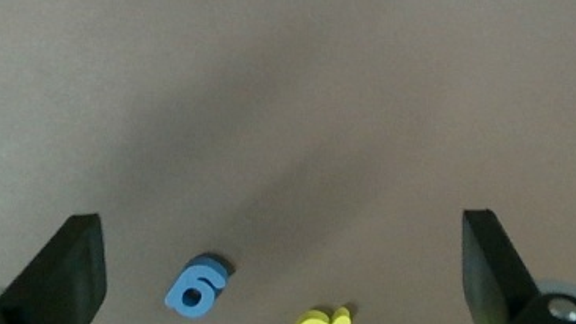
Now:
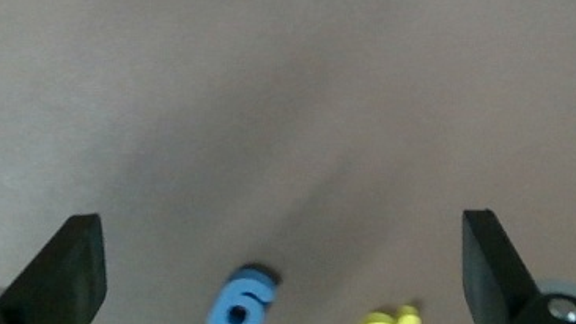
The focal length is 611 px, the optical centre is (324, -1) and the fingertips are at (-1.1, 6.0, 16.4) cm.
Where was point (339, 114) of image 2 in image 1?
[319, 114]
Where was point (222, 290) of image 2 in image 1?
[181, 273]
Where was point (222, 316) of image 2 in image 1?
[178, 297]
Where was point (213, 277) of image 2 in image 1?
[175, 261]
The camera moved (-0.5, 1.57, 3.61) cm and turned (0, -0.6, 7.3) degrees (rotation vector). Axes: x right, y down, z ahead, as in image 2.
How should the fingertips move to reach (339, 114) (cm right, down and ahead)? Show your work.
In image 1: (319, 114)
Lens distortion: small
Corrected for the turn = (319, 114) rotated by (0, 0.6, -7.3) degrees = (340, 113)
Shift in x = 340 - 339 = 1 px, too small to triangulate
Estimated depth ≈ 27.9 cm
Right of the camera = (x - centre x) × depth / focal length = (339 - 324) × 27.9 / 611 = 0.7 cm
Down from the camera = (y - centre y) × depth / focal length = (114 - (-1)) × 27.9 / 611 = 5.3 cm
Offset = (right, down, depth) - fingertips = (0.7, 5.3, 27.9) - (-1.1, 6.0, 16.4) = (1.8, -0.7, 11.5) cm
Between the fingers? no
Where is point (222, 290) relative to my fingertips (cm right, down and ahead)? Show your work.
In image 1: (181, 273)
Lens distortion: small
Corrected for the turn = (181, 273) rotated by (0, 0.6, -7.3) degrees = (224, 288)
Shift in x = 224 - 222 = 2 px, too small to triangulate
Estimated depth ≈ 28.5 cm
Right of the camera = (x - centre x) × depth / focal length = (222 - 324) × 28.5 / 611 = -4.8 cm
Down from the camera = (y - centre y) × depth / focal length = (290 - (-1)) × 28.5 / 611 = 13.6 cm
Offset = (right, down, depth) - fingertips = (-4.8, 13.6, 28.5) - (-1.1, 6.0, 16.4) = (-3.7, 7.6, 12.1) cm
Between the fingers? no
